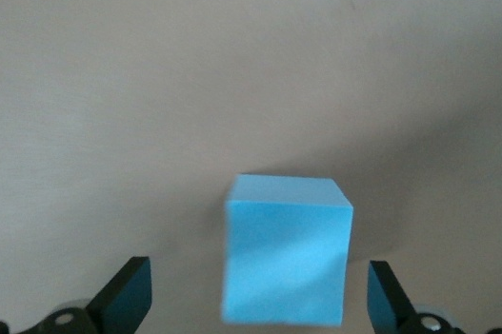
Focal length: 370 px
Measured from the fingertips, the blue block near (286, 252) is 17 mm away.
